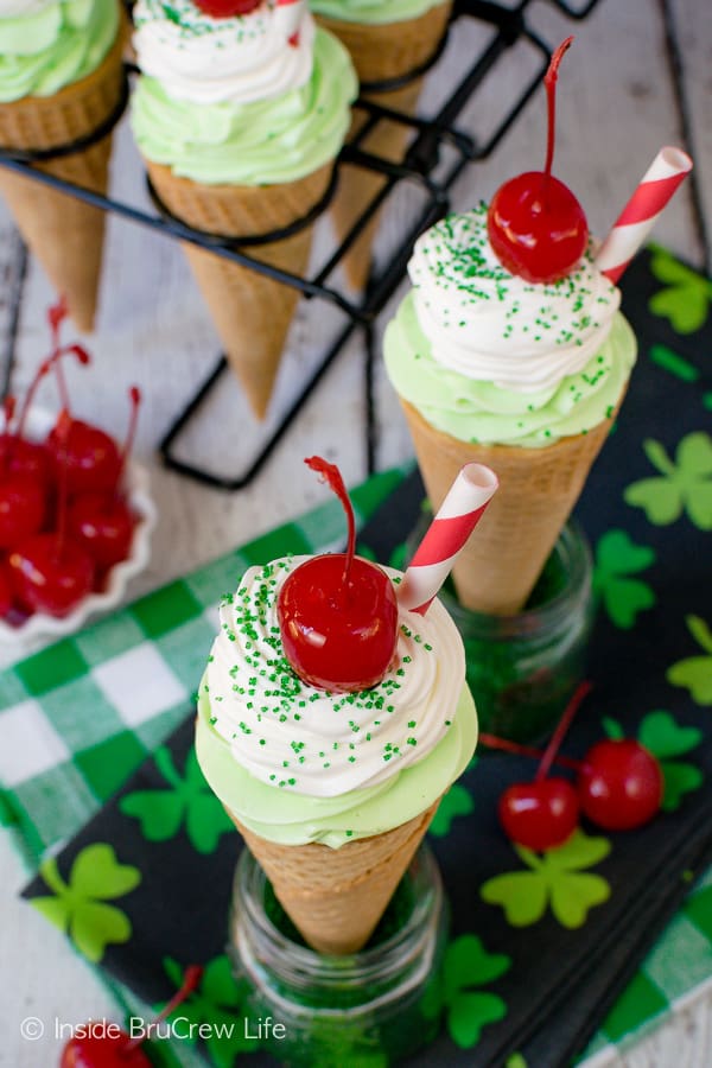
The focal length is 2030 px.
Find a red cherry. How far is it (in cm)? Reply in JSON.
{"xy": [539, 213], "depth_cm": 43.7}
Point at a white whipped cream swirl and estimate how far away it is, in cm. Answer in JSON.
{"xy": [320, 718], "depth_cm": 40.0}
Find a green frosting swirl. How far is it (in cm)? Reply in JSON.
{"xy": [343, 807], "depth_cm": 39.9}
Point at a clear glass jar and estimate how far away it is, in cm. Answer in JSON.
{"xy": [531, 644], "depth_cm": 52.0}
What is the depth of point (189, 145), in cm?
51.1
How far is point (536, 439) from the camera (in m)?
0.452
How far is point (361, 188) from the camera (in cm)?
61.8
